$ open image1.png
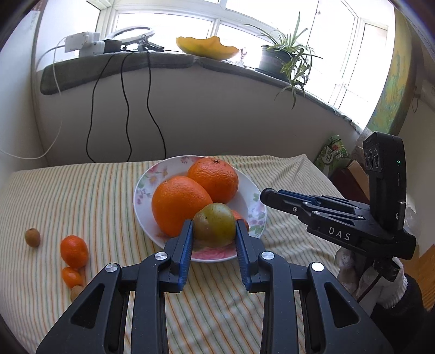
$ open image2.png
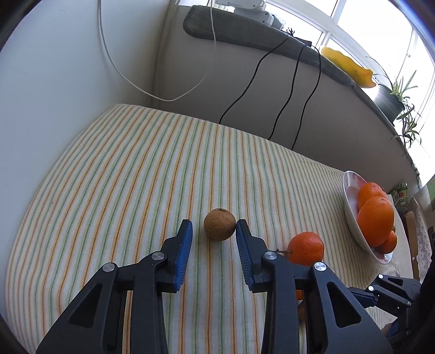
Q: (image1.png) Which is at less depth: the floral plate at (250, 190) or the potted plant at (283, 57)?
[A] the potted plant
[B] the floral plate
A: B
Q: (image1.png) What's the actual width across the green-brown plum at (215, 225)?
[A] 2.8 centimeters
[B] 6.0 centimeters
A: A
